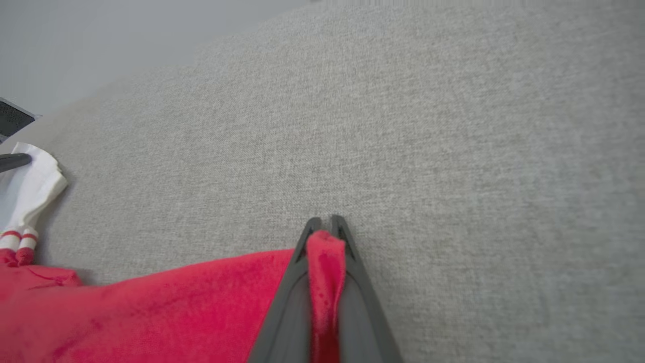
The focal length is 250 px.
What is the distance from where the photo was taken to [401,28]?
13.9 centimetres

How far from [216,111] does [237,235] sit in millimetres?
91

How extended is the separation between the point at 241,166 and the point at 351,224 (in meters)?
0.068

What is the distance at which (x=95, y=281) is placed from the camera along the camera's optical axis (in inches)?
5.17

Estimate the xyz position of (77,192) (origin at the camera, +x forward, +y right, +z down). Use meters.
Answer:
(0.177, -0.181, -0.006)

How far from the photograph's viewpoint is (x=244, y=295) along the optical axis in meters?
0.094

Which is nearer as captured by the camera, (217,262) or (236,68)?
(217,262)

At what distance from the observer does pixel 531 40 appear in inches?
4.24

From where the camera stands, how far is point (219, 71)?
18.2 centimetres

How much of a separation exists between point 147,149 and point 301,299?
0.163 meters

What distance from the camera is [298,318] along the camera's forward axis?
6.1 centimetres

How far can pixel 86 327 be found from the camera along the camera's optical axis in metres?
0.109

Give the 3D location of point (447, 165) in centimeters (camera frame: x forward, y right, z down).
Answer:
(9.5, 4.7, -1.4)

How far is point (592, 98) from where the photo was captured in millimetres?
88

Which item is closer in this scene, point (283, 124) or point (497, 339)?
point (497, 339)

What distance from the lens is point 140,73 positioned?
0.247 m

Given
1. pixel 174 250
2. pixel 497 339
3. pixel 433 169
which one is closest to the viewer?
pixel 497 339

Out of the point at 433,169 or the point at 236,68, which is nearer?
the point at 433,169

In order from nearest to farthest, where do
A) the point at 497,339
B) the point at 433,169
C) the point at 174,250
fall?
the point at 497,339, the point at 433,169, the point at 174,250

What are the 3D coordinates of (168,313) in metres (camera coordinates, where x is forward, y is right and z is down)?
(0.102, -0.065, 0.047)

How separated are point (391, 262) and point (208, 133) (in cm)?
13.0

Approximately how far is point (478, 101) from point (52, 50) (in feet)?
2.768

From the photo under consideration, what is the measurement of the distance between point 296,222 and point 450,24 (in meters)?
0.131
